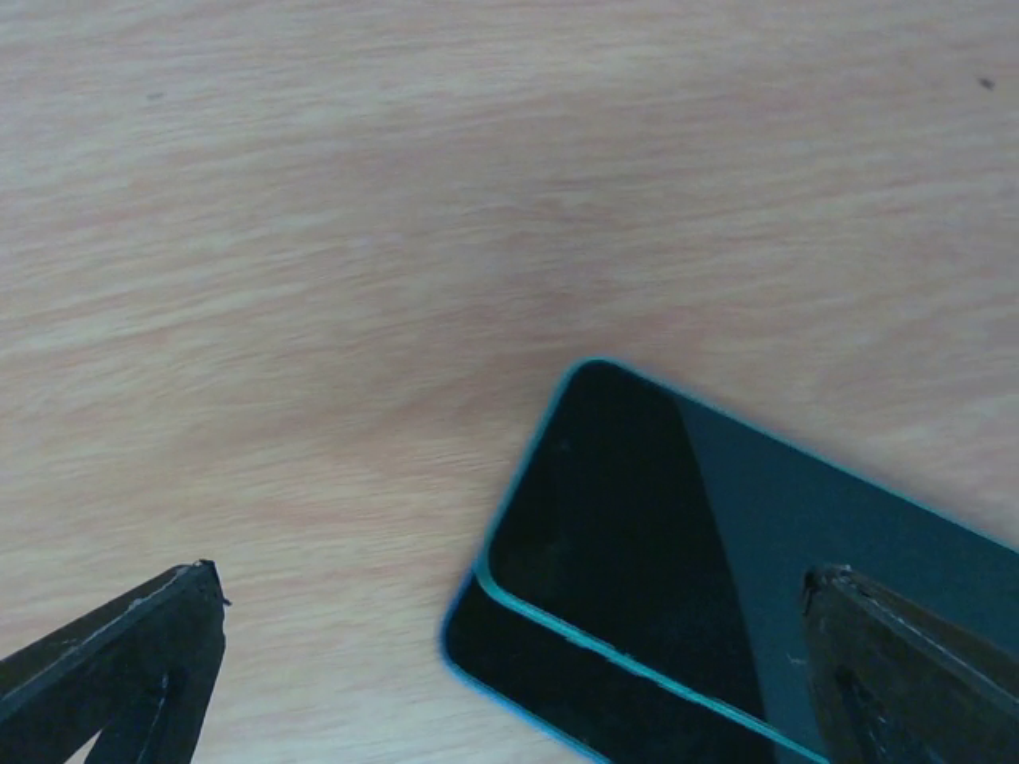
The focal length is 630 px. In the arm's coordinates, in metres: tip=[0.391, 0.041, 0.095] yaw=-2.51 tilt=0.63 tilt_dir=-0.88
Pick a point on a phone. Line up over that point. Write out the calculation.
Phone: pixel (624, 611)
Spot straight below the gripper: (519, 554)
Gap right in the image: about 0.027 m
Gap up in the image: about -0.015 m
Image right, in the arm's axes = (cos(yaw), sin(yaw)) = (cos(-2.51), sin(-2.51)) = (-0.807, -0.590)
Image up, in the arm's axes = (-sin(yaw), cos(yaw)) = (0.590, -0.807)
Move = gap right * image right + gap up * image up = 0.027 * (-0.807, -0.590) + (-0.015) * (0.590, -0.807) = (-0.031, -0.004) m
Goal = tip + move = (0.391, 0.041) + (-0.031, -0.004) = (0.360, 0.037) m
Distance to move = sqrt((-0.031)^2 + (-0.004)^2) = 0.031 m
Lined up to begin with (within 0.02 m)? 0.031 >= 0.02, so no
